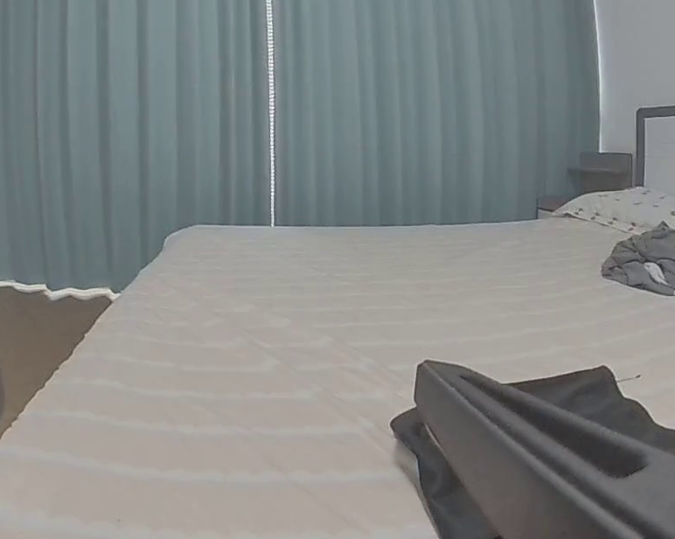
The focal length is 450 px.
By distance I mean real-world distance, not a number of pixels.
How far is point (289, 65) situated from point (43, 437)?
1.785 meters

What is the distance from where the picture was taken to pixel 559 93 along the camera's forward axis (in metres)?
2.133

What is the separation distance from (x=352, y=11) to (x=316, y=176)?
0.756 metres

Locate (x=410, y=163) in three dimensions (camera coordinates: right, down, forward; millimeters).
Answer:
(339, -462, 2059)

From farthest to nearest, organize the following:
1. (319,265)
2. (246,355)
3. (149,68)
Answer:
(149,68) → (319,265) → (246,355)

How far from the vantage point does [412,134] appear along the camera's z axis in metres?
2.026

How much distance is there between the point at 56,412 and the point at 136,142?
162.8cm

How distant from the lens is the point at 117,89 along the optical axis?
1.714m

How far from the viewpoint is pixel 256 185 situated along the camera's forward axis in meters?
1.952

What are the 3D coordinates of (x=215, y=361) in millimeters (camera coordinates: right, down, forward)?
(-167, 135, 643)

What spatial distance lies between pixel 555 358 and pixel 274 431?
44.9 centimetres

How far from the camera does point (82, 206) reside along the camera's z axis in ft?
6.021

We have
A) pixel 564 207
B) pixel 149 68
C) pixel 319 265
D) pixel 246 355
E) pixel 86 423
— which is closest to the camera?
pixel 86 423

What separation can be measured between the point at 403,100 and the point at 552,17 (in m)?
0.920

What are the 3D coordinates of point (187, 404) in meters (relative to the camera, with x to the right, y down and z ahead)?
(-0.171, 0.168, 0.532)

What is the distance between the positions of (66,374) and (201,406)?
0.190m

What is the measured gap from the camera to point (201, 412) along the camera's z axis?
51.9cm

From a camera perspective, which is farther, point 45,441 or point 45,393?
point 45,393

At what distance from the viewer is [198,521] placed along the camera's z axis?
36.6cm

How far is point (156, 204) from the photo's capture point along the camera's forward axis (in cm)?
189.2

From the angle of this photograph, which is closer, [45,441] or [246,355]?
[45,441]

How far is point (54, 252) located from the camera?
1.874m

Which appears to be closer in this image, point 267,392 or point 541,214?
point 267,392
